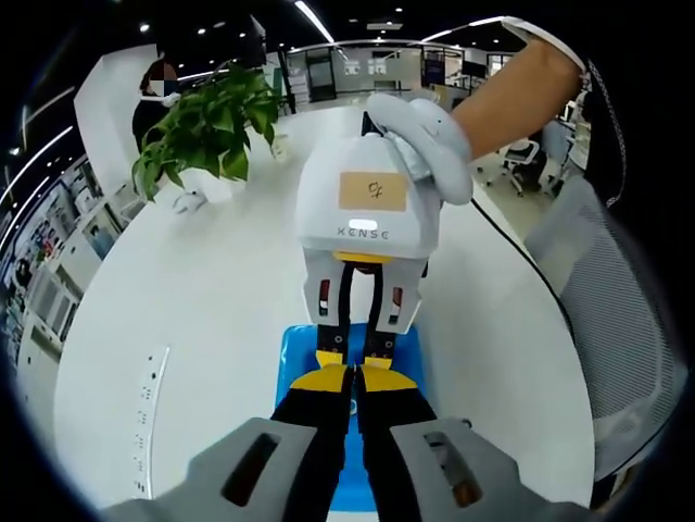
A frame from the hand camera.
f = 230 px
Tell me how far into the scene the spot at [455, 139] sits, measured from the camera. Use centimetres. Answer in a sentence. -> The spot at [455, 139] has a depth from the camera of 7.5 centimetres.
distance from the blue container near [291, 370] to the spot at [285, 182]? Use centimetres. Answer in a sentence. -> Measured point to point, the blue container near [291, 370] and the spot at [285, 182] are 47.0 centimetres apart.
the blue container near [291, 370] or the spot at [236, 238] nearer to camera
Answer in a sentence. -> When the blue container near [291, 370] and the spot at [236, 238] are compared by distance to the camera, the closer is the blue container near [291, 370].
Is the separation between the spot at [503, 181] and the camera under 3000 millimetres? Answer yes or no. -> Yes
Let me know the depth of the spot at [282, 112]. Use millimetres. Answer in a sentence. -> The distance from the camera to the spot at [282, 112] is 1484 millimetres.
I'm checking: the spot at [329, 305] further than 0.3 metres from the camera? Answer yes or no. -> No
